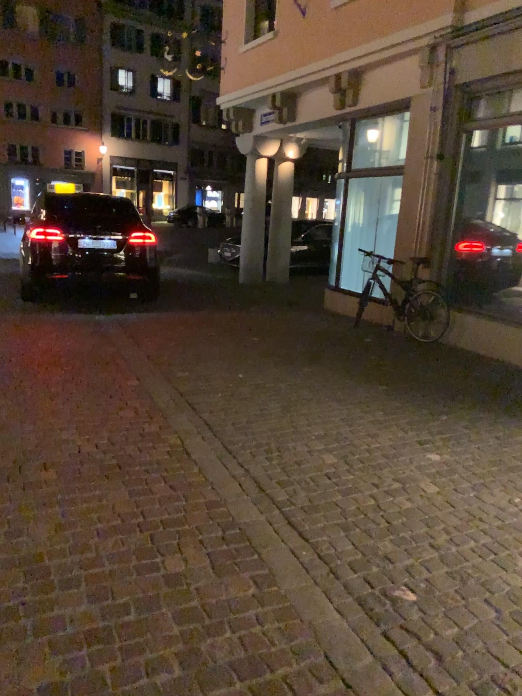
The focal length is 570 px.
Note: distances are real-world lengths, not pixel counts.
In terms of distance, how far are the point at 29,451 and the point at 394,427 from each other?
7.78 feet

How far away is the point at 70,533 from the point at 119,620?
0.62 metres

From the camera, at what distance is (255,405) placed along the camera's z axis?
4.43 m

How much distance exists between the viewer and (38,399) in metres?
4.22

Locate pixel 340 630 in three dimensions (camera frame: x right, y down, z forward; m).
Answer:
(0.29, 1.04, 2.06)

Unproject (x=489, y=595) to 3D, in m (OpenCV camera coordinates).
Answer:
(0.90, 1.00, 2.25)

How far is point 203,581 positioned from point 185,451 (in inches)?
51.0

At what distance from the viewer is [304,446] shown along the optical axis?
3668 millimetres

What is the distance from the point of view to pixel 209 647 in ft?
6.35

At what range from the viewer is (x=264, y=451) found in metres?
3.57

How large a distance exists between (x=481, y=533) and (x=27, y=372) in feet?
12.4

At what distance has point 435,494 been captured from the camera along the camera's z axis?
3.05 metres

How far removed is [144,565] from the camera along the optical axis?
7.66ft

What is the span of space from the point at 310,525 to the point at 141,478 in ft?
3.16

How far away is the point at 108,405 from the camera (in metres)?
4.23

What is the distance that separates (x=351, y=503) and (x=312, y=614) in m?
0.89

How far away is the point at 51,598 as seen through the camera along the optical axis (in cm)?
211

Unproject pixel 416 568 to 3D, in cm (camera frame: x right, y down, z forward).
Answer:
(66, 96, 242)
